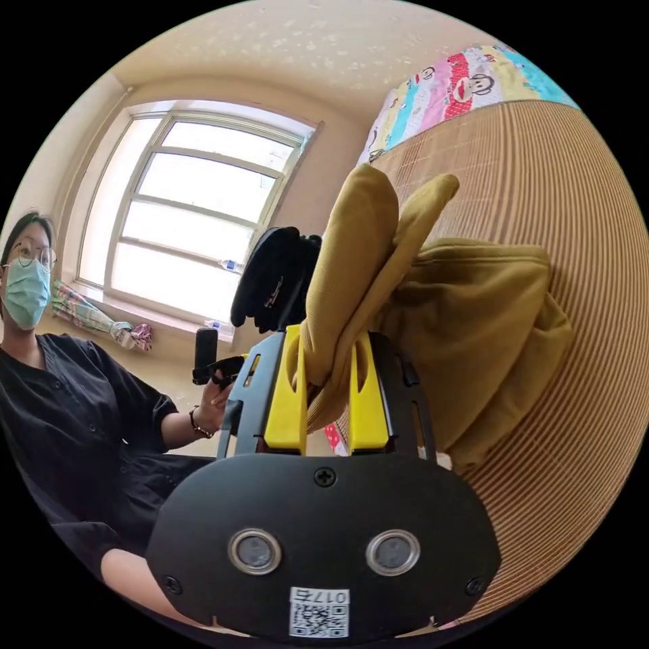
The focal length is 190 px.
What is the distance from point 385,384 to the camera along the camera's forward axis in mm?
79

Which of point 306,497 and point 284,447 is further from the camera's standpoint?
point 284,447

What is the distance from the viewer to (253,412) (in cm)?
6.9

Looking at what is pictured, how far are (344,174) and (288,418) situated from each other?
196.4 centimetres

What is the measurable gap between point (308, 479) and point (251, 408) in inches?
1.49

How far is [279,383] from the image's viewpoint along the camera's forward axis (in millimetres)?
81

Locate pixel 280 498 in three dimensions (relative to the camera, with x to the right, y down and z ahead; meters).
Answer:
(-0.011, 0.045, 0.039)

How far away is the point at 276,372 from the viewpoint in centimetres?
8.6

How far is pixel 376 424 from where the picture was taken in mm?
65

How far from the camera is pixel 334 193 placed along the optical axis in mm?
1422

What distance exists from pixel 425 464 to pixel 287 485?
0.04 m

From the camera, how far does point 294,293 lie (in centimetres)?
65.2

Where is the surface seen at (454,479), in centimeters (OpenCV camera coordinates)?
(4.3, 4.7, 4.0)

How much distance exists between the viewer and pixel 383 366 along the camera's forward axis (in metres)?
0.09

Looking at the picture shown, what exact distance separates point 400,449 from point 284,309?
661 mm

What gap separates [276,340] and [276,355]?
0.040ft

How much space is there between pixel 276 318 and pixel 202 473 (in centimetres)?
68.7

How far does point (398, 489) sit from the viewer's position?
4.0cm

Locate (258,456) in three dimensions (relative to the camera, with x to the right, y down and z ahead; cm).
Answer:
(-2.0, 3.8, 4.9)
